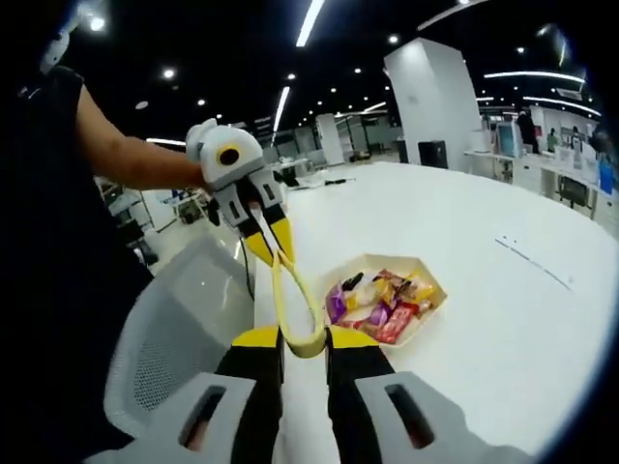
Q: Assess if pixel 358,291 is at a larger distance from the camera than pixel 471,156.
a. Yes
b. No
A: b
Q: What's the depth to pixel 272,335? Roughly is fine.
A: 0.1 m
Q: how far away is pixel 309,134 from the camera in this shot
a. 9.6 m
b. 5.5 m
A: b
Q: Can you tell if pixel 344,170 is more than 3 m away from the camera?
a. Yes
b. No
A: b
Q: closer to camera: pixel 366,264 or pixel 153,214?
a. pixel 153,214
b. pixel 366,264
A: b
